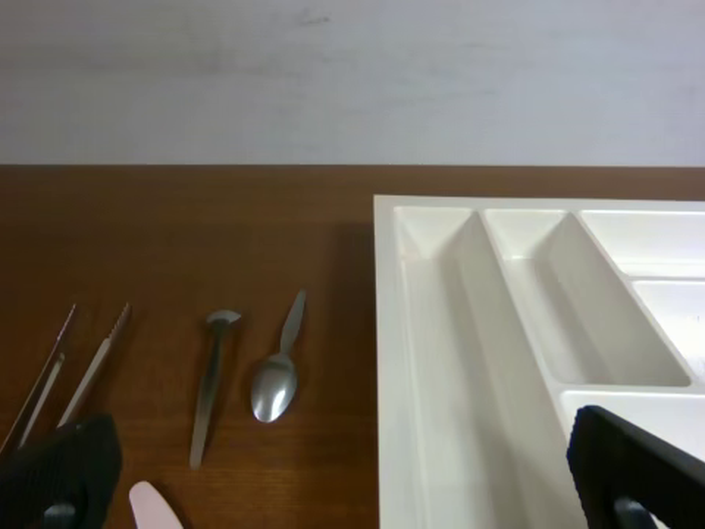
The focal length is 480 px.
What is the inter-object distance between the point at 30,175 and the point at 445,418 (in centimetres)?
58.0

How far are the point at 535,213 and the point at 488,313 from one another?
0.122m

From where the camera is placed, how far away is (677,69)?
55.9 cm

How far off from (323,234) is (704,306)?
0.319m

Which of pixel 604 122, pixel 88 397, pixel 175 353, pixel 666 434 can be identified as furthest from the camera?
pixel 604 122

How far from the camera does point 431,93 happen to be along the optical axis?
22.59 inches

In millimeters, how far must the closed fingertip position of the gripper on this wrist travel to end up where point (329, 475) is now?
189

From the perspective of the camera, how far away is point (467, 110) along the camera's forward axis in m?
0.585

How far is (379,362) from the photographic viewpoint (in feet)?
0.896

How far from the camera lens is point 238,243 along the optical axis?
461 mm

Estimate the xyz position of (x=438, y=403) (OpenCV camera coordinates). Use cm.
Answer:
(5.6, 9.0, 31.0)

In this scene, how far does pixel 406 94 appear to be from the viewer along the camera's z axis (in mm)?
575

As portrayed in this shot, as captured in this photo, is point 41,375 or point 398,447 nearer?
point 398,447

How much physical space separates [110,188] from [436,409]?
0.459 metres

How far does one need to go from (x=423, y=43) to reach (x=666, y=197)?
0.331 meters

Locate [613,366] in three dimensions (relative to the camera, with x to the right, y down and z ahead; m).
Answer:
(0.178, 0.070, 0.325)

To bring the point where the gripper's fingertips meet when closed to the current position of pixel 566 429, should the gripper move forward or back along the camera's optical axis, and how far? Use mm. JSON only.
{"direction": "forward", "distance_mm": 145}

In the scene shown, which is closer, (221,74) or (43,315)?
(43,315)

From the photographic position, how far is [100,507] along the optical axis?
0.289ft

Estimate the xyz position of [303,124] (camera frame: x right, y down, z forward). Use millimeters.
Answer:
(-62, -174, 593)

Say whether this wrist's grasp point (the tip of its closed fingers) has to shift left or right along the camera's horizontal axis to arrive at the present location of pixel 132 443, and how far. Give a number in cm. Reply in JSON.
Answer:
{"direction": "left", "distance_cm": 12.9}

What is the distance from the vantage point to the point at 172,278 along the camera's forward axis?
1.356 ft

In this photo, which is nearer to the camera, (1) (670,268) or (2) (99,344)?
(2) (99,344)

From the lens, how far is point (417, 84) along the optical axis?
569 millimetres

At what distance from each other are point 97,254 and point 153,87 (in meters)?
0.238

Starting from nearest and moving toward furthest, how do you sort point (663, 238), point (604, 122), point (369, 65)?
point (663, 238) → point (369, 65) → point (604, 122)

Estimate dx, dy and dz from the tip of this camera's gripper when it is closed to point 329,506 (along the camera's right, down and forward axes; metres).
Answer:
(-0.010, 0.094, 0.155)
